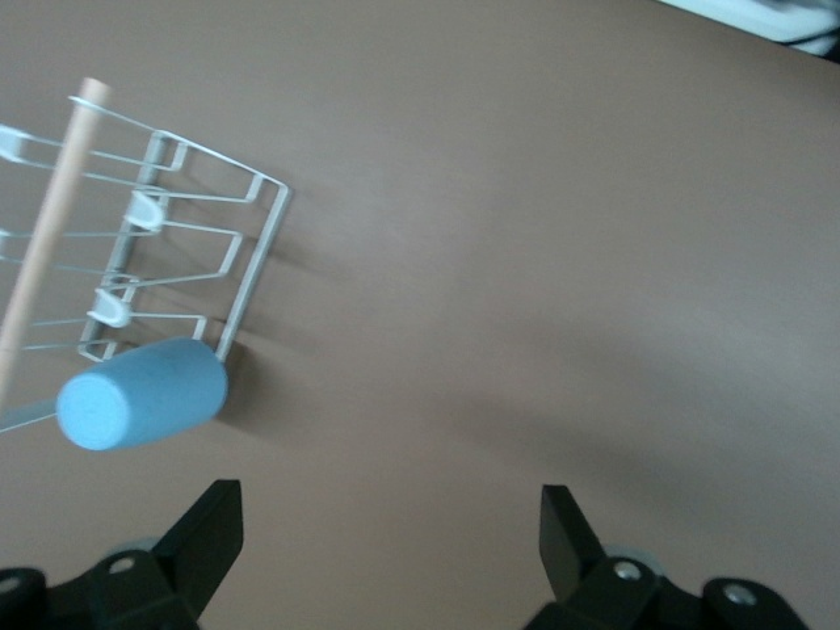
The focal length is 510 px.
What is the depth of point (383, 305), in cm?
46.4
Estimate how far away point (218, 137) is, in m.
0.463
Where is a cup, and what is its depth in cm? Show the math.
Pixel: (143, 394)
Edge pixels: (59, 425), (222, 366)
Size in pixels = √((222 − 59)² + (425 − 366)²) = 173 px
Actual size ≈ 12.2 cm
Depth = focal length × actual size ÷ size in pixels = 510 × 12.2 ÷ 173 = 36.0 cm
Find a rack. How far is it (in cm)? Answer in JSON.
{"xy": [196, 250], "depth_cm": 47.5}
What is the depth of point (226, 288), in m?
0.477
